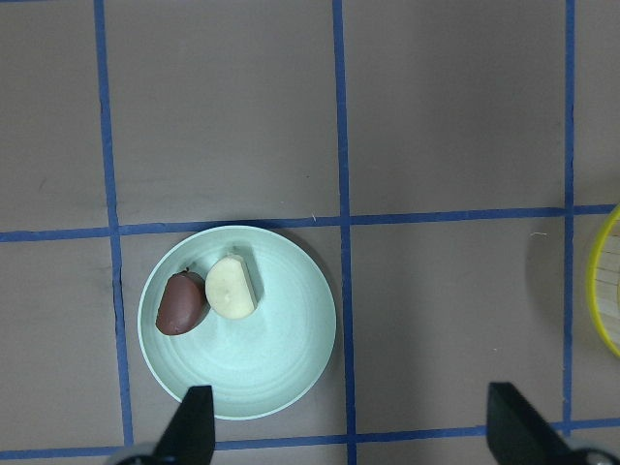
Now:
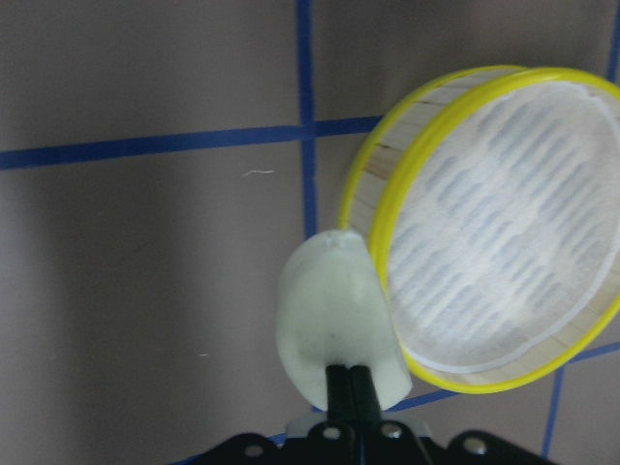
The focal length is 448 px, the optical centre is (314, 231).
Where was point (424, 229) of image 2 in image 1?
out of view
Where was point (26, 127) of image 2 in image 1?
[424, 203]
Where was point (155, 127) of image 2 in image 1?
[485, 205]
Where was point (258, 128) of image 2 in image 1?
[540, 208]
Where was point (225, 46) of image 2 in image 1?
[526, 164]
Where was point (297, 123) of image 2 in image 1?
[563, 207]
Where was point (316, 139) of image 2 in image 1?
[573, 216]
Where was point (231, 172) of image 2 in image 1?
[523, 233]
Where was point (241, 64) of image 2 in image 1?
[534, 173]
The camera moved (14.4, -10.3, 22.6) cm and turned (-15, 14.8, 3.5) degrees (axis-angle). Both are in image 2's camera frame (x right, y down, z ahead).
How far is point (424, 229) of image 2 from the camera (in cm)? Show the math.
Match in image 1: out of view, so can't triangulate
Estimated depth ~ 29.6 cm
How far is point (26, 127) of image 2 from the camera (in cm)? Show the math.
Match in image 1: (424, 203)
Lens distortion: small
Without the rotation = (424, 203) rotated by (15, -14.8, -3.5) degrees = (303, 79)
Disparity in x = 303 - 26 = 277 px
Pixels from centre = 303 - 314 = -11 px
Depth = (focal length * move right - pixels from centre * move ahead) / disparity = (448 * 14.4 - (-11) * 22.6) / 277 = (6451.2 - (-248.6)) / 277 = 6699.8 / 277 = 24.2 cm
